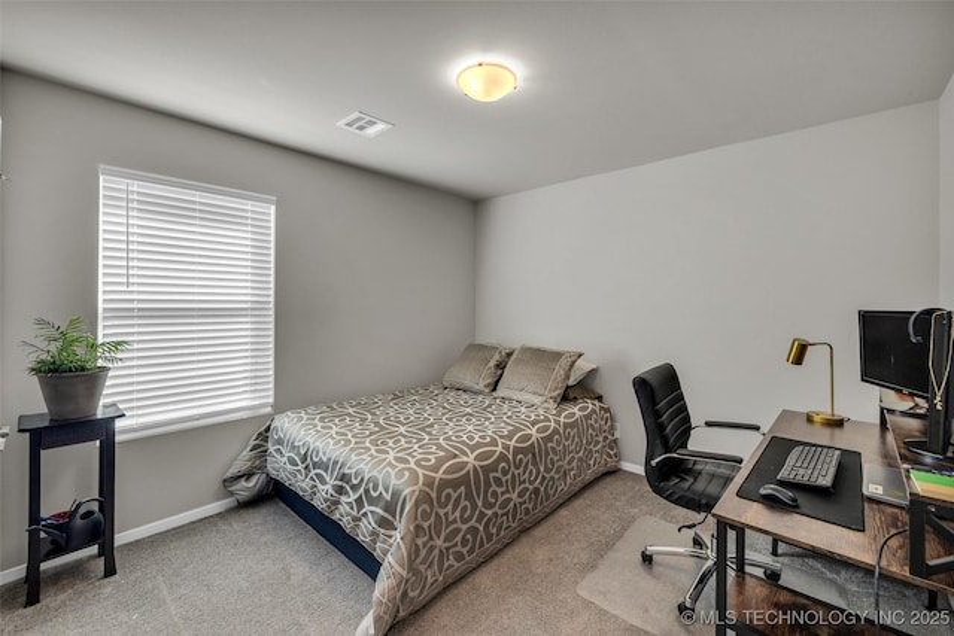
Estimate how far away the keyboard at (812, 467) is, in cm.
149.3
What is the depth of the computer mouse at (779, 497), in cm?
127.3
